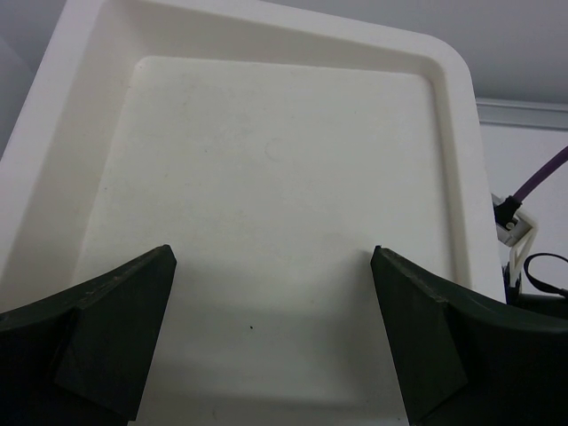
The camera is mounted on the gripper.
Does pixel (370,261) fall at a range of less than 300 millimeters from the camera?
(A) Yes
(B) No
(A)
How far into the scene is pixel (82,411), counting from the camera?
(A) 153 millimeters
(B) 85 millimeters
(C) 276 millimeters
(B)
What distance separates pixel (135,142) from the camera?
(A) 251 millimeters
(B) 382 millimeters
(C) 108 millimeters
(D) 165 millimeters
(D)
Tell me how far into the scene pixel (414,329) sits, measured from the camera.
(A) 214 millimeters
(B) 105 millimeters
(B)
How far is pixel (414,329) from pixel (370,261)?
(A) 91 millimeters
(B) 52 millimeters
(B)
